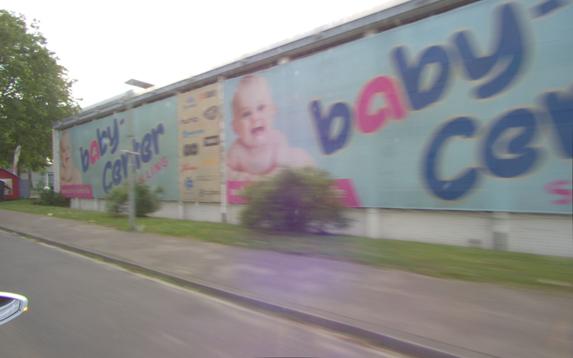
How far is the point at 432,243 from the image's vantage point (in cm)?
967

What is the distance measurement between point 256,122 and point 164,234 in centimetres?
699

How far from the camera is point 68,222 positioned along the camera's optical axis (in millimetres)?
11725

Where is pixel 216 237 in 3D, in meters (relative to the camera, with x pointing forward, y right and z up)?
(7.81, -1.88, -1.35)

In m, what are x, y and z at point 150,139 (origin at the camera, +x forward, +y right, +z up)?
(18.78, -8.71, 2.78)

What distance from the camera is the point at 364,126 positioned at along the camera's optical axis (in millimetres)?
10647

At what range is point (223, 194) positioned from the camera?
14.9 meters

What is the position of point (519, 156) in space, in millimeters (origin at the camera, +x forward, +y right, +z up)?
(8106, 6430, 741)

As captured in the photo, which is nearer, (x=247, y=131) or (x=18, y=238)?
(x=18, y=238)

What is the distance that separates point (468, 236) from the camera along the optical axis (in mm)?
9110

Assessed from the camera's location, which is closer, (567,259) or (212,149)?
(567,259)

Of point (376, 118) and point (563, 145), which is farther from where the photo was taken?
point (376, 118)

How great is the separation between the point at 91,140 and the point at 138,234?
19653 millimetres

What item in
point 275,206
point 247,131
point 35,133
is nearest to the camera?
point 275,206

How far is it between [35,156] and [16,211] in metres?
29.1

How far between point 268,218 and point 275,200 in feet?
3.52

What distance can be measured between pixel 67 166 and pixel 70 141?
7.57 feet

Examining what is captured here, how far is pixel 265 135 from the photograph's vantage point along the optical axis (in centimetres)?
1335

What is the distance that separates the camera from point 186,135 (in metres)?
16.7

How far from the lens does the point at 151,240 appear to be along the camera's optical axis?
7767mm

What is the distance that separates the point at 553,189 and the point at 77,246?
40.6 ft

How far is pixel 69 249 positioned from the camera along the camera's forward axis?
7.48 metres

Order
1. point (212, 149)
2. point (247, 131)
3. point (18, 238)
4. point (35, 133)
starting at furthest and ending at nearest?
point (35, 133), point (212, 149), point (247, 131), point (18, 238)
